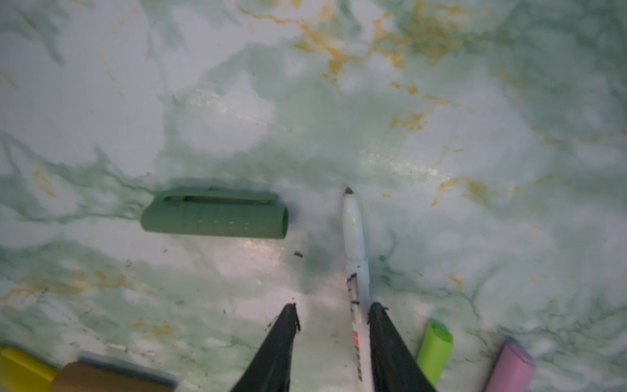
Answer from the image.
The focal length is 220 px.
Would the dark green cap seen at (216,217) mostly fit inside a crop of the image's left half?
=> Yes
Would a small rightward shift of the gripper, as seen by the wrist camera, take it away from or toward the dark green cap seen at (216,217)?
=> Away from
